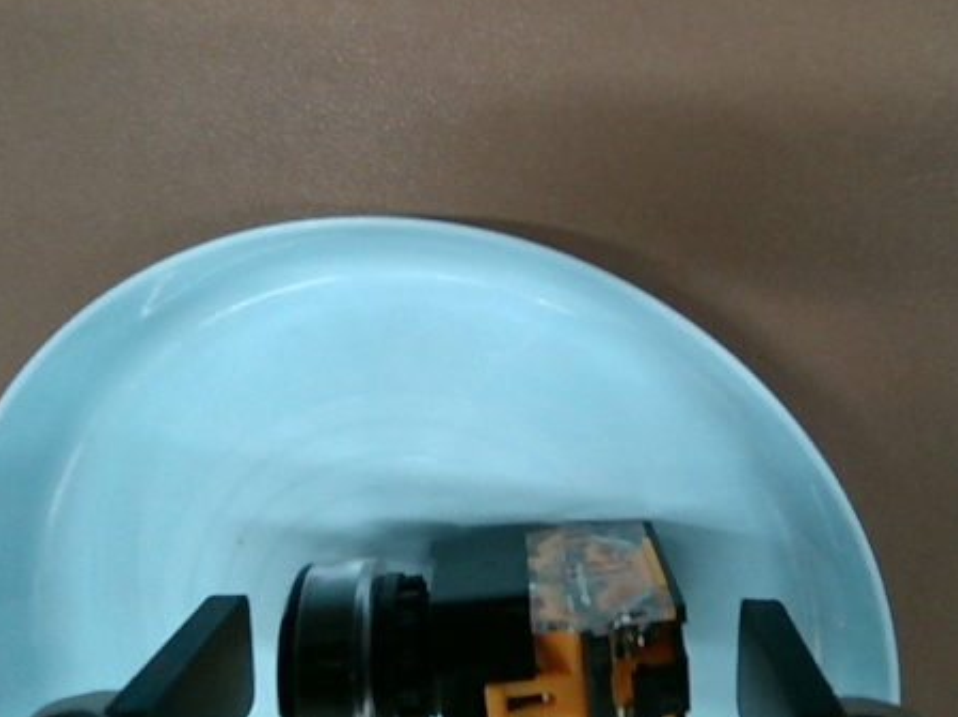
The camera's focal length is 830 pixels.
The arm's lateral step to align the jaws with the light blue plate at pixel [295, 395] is 3.8 centimetres to the left.
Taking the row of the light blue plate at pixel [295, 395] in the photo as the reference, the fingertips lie below it.
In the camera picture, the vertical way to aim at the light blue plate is up.
